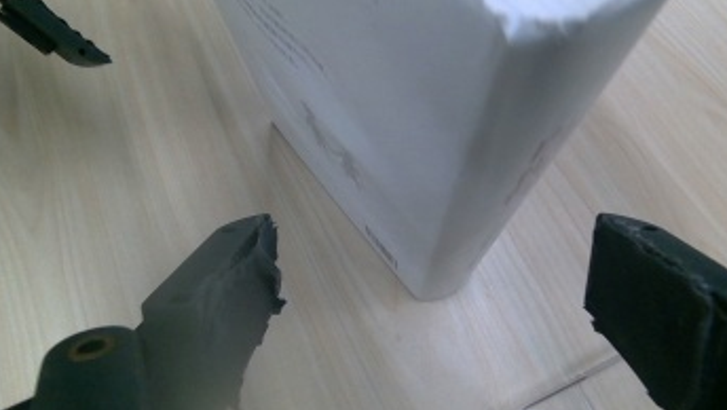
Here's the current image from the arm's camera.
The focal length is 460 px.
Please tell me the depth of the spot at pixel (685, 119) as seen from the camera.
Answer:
approx. 28.9cm
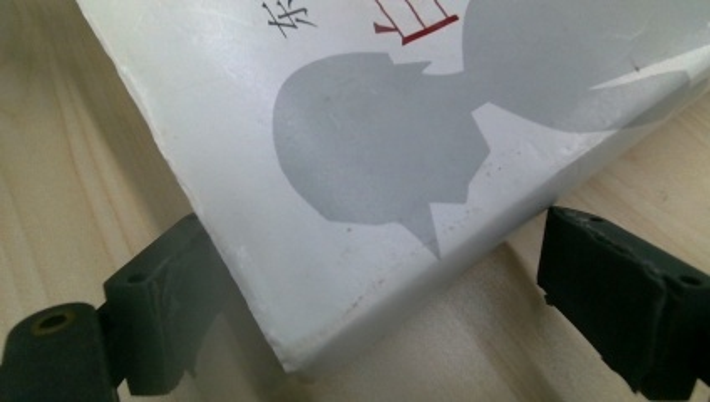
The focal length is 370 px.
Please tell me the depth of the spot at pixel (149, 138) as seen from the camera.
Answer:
approx. 12.0cm
